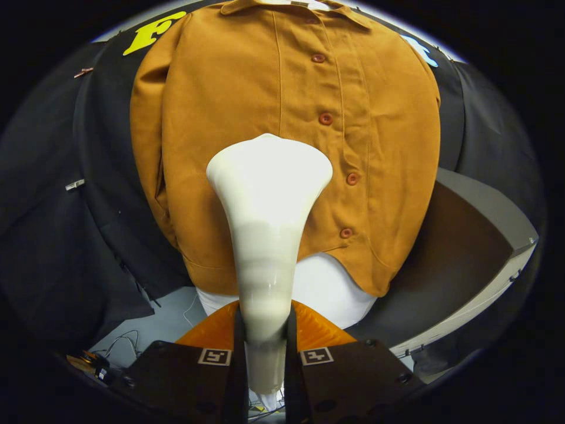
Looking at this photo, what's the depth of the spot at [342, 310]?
Its depth is about 0.295m.
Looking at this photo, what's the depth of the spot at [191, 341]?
Its depth is about 0.070m.
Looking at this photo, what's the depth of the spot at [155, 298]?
Its depth is about 1.041m.
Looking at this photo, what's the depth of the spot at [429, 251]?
Its depth is about 0.208m.
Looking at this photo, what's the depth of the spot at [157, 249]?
Its depth is about 0.805m.
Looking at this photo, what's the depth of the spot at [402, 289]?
Its depth is about 0.254m.
